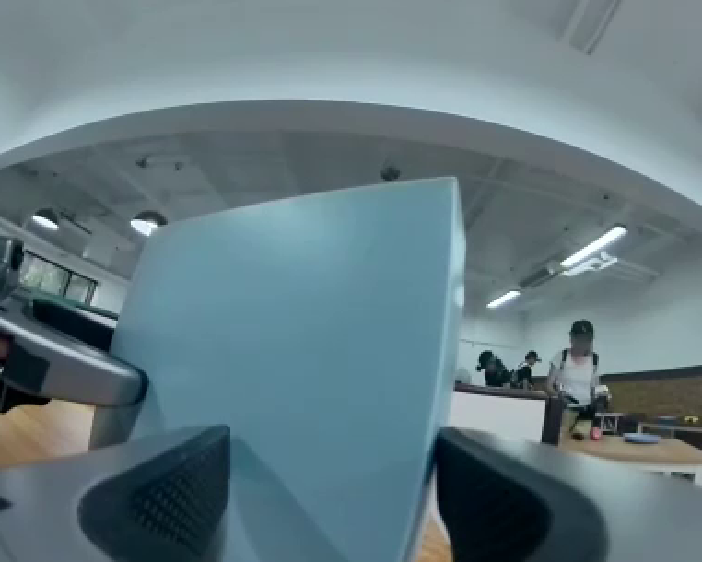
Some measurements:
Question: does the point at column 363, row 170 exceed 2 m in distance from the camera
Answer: Yes

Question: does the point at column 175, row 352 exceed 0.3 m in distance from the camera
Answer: No

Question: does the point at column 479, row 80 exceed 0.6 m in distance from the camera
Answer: Yes

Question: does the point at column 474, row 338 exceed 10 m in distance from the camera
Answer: No

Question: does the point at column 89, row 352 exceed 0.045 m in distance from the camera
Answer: Yes

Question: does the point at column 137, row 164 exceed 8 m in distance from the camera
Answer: No

